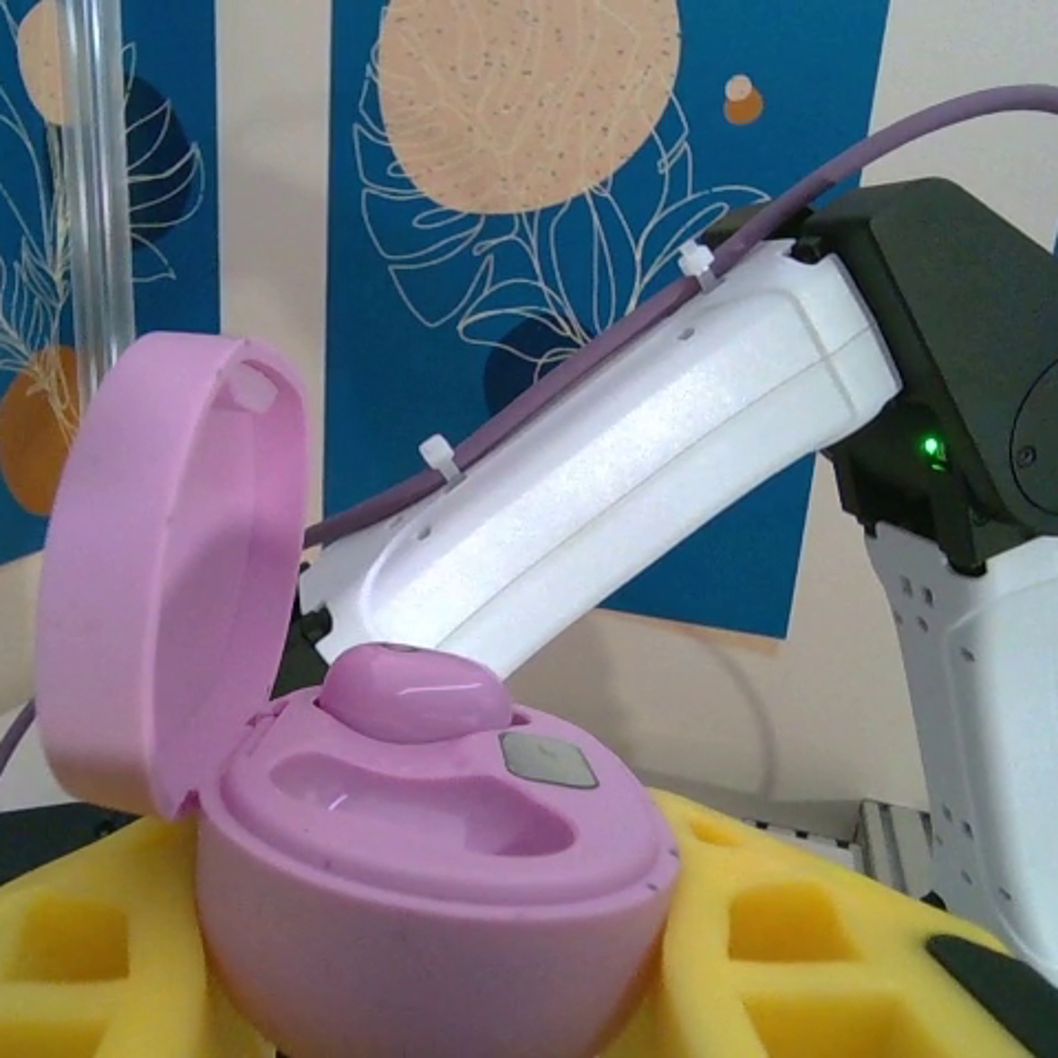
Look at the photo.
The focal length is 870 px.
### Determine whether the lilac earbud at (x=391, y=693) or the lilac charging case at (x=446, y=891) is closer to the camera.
the lilac charging case

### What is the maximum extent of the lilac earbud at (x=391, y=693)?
~19 mm

